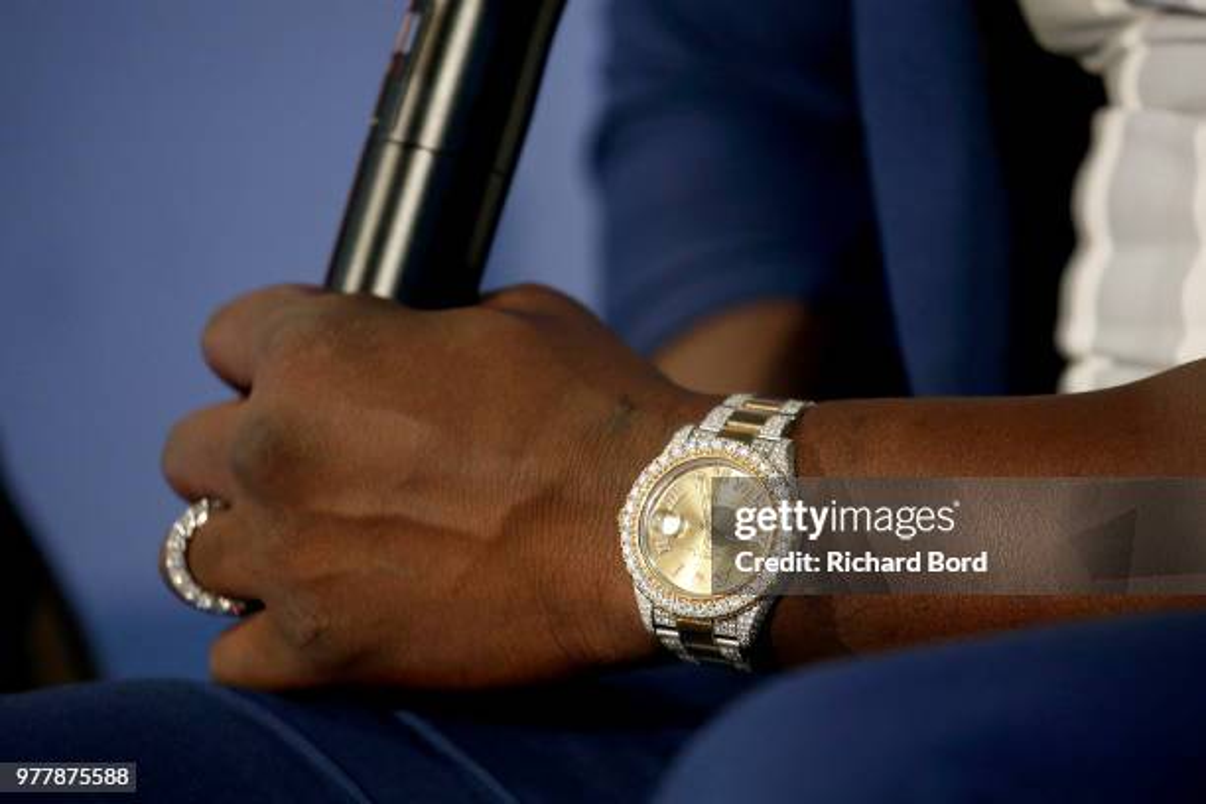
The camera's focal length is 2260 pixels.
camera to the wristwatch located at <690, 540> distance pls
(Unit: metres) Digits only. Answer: 0.506
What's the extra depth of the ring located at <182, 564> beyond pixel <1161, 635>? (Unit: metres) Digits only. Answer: 0.159
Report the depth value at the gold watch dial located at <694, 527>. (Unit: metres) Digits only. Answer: 0.506
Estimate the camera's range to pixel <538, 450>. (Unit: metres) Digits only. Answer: 0.528
